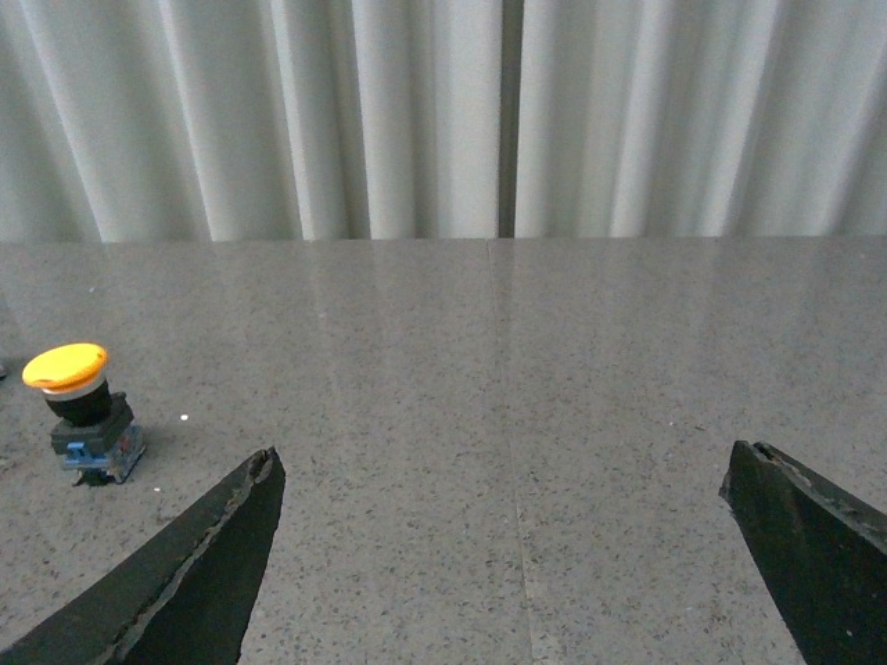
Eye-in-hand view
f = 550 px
In this image, the yellow cap near (x=65, y=367) sits on the gripper's left.
In the gripper's forward direction, the gap from the tips to the yellow cap near (x=65, y=367) measures 158 millimeters.
